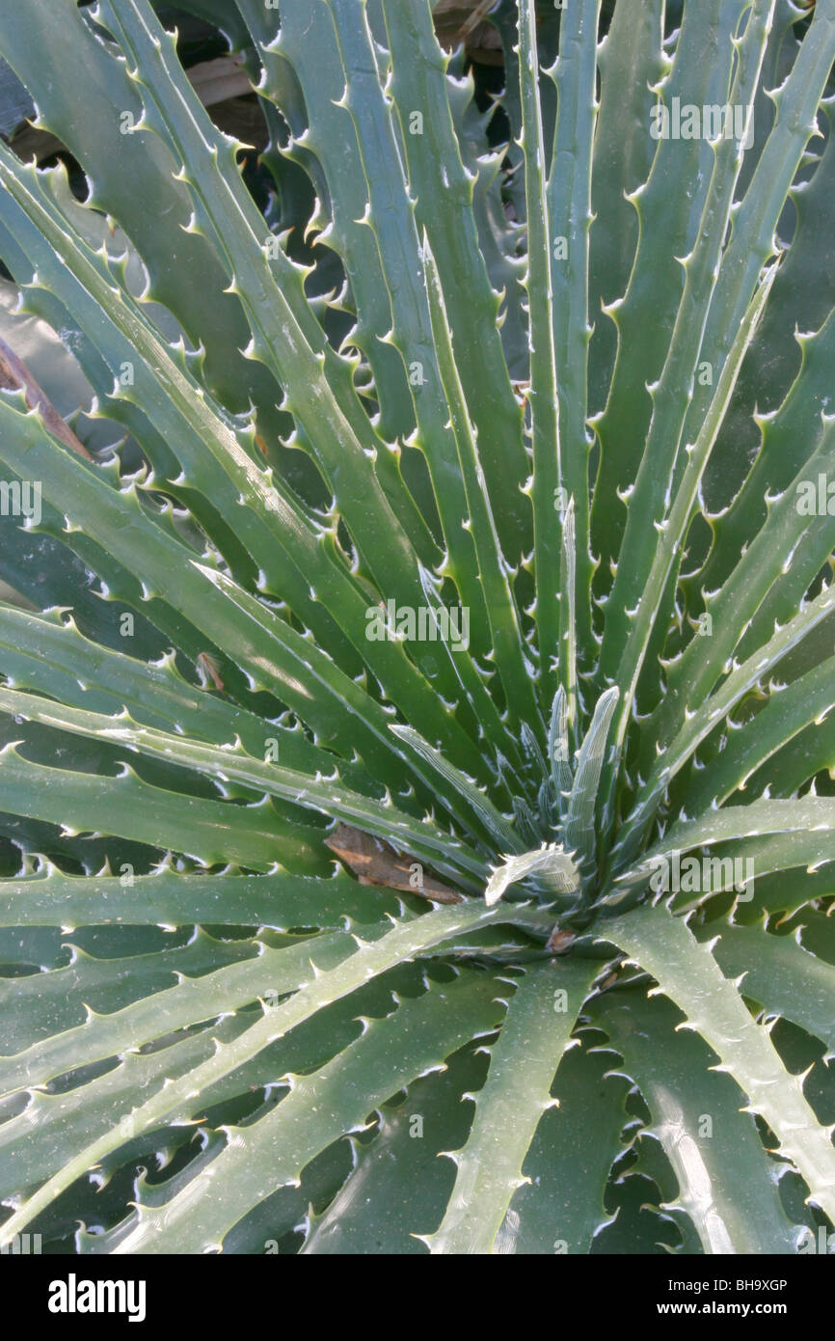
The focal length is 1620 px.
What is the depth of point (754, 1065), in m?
0.64
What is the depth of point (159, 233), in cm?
95.8
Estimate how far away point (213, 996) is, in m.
0.72
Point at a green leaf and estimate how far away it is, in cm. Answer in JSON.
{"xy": [509, 1107], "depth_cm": 68.3}
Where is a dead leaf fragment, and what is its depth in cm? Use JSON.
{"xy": [385, 865], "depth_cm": 90.4}
